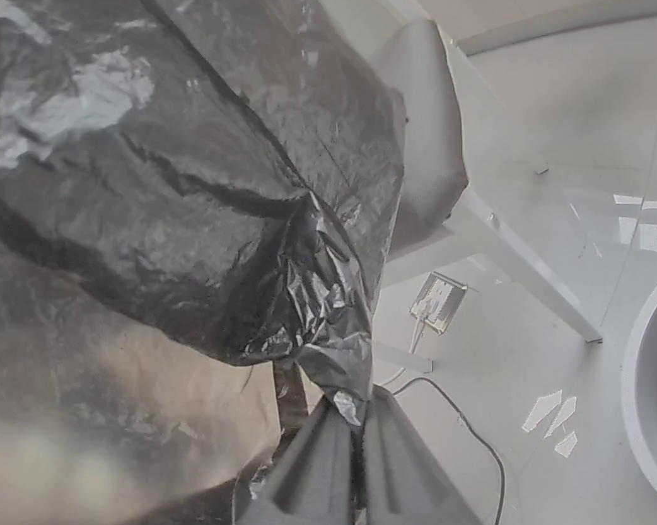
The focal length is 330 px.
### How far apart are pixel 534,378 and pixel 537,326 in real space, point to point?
9.0cm.

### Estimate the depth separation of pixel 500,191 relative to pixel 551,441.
26.9cm.

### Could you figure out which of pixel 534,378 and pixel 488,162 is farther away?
Pixel 488,162.

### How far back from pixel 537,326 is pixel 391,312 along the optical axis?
31.2cm.

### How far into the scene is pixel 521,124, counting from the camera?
68.7cm.

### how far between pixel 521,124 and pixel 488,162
13.2cm.

